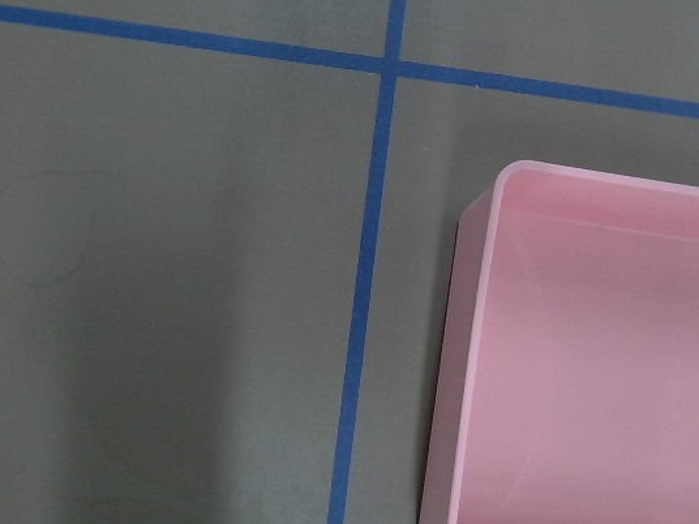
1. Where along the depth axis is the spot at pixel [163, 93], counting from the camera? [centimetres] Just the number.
37.2
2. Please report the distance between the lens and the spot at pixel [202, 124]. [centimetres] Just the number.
37.3
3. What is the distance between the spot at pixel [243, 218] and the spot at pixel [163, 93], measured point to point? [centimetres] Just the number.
9.1
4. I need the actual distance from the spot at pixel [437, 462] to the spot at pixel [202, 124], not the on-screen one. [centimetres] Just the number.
24.4
